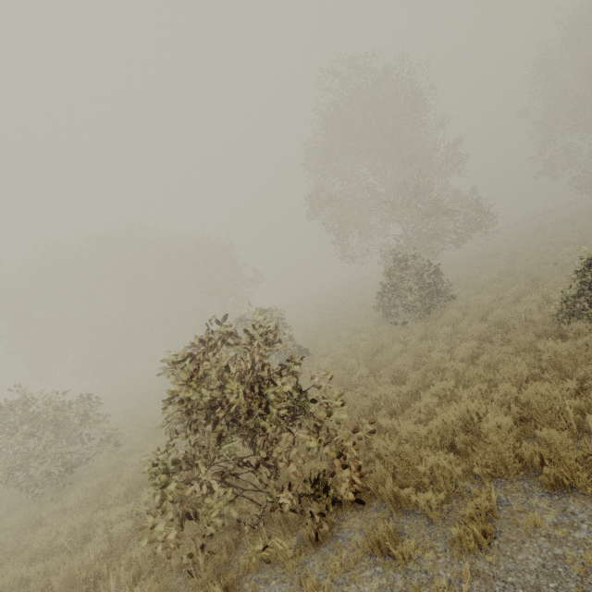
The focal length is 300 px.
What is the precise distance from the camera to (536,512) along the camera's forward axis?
145 inches

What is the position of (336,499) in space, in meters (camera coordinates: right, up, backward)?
(0.57, -2.90, -4.20)

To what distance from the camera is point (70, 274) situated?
31.9 meters

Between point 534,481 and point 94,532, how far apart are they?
30.0ft

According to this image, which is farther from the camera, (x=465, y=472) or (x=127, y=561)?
(x=127, y=561)

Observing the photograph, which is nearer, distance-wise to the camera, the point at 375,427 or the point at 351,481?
the point at 351,481

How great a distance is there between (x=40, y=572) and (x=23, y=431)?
6065mm

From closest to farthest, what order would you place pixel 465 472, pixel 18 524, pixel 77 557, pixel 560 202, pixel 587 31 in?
pixel 465 472, pixel 77 557, pixel 18 524, pixel 587 31, pixel 560 202

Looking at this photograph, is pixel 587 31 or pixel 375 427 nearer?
pixel 375 427

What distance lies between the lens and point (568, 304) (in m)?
7.88

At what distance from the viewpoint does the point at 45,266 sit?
1216 inches

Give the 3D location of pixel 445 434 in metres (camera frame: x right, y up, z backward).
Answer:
(2.71, -2.51, -5.36)

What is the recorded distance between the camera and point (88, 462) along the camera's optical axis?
11289 mm

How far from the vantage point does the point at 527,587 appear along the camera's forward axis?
3.11 meters

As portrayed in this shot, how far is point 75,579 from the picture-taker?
521 cm

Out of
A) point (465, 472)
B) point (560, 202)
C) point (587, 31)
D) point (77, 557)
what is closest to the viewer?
point (465, 472)

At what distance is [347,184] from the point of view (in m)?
27.1

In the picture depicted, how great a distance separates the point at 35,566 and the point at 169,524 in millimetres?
4755

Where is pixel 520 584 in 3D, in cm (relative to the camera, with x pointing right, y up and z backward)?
(240, -308, -316)

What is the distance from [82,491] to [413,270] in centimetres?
1414
